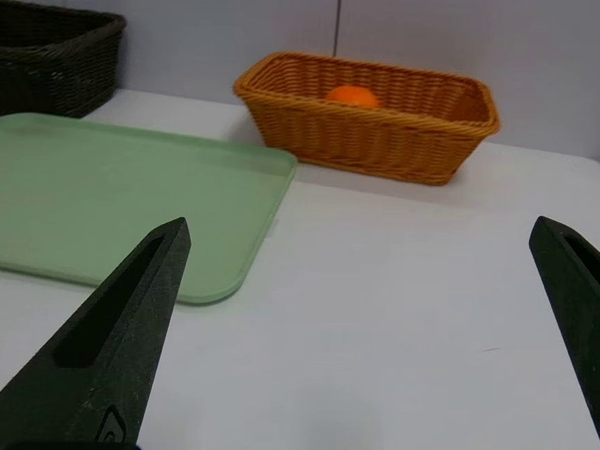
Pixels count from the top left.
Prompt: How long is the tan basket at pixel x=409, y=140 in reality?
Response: 0.255 metres

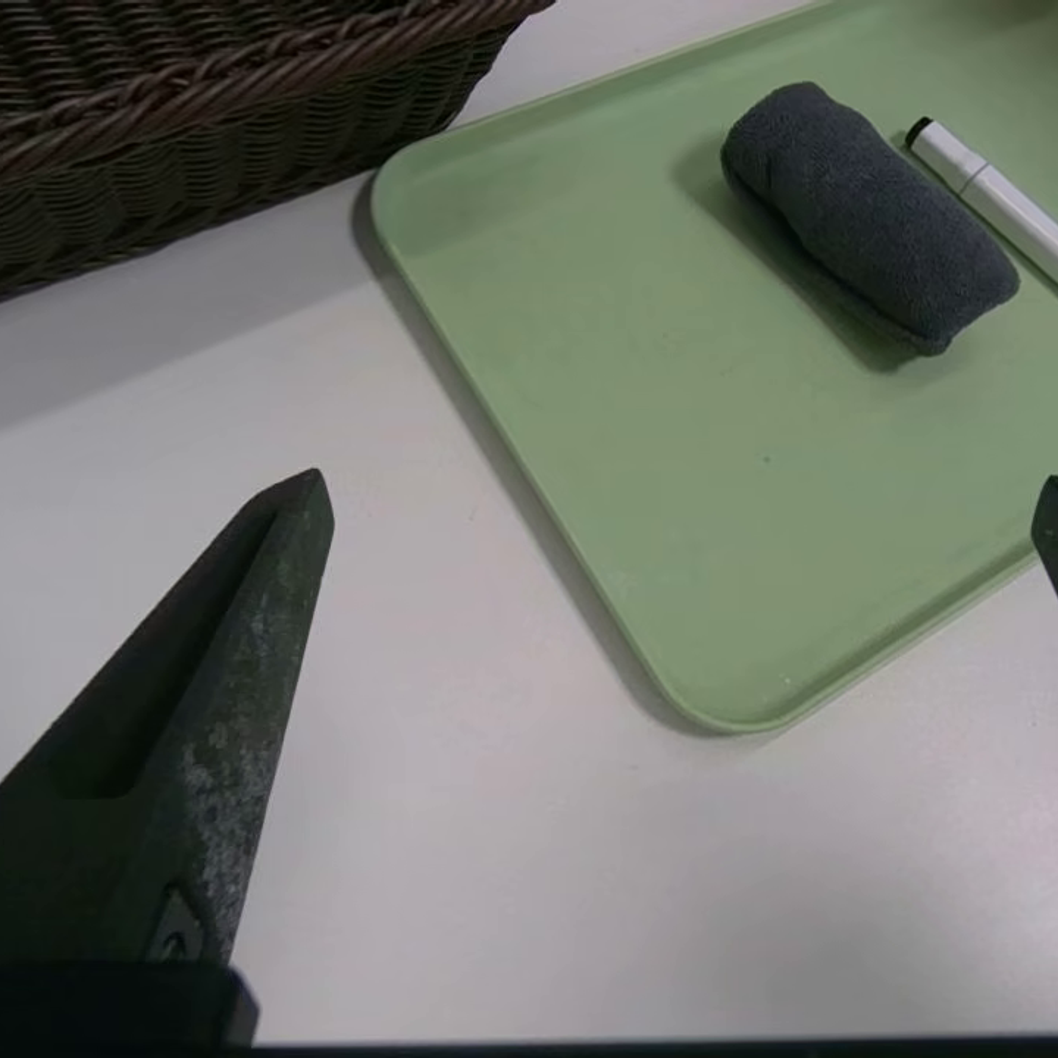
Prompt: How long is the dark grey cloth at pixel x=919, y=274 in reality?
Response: 0.120 metres

